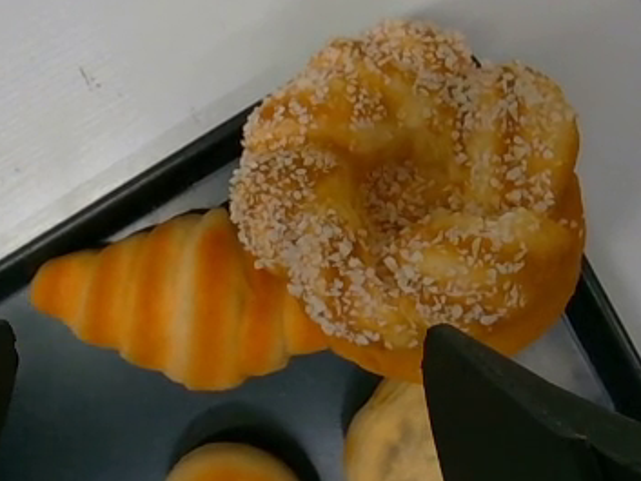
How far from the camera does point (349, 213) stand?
0.803ft

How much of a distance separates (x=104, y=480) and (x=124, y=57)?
0.702 ft

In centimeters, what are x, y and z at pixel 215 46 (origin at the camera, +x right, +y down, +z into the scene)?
(-4.9, -9.0, 32.6)

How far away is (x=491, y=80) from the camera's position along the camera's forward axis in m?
0.236

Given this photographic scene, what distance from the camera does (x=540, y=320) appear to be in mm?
241

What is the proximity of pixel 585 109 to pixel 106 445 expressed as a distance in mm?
281

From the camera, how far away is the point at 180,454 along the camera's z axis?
1.167 ft

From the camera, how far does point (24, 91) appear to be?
330mm

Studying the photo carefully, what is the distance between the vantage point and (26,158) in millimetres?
335

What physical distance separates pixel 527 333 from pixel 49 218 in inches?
8.94

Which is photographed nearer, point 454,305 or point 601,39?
point 454,305

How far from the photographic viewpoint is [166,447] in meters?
0.355

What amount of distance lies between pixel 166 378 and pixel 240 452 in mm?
53

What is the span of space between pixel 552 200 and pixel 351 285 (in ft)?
0.220

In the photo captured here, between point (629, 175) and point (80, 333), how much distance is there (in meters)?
0.258

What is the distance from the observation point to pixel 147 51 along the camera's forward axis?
1.073 feet

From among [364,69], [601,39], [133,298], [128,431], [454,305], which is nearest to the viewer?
[454,305]

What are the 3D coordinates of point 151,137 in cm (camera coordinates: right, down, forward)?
(-8.0, -4.9, 33.3)

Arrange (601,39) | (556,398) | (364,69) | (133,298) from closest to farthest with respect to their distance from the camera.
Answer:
(556,398)
(364,69)
(133,298)
(601,39)

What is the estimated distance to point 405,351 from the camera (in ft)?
0.759

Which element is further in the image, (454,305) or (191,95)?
(191,95)

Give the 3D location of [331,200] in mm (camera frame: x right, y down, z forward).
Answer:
(3, -13, 240)

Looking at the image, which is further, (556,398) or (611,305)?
(611,305)
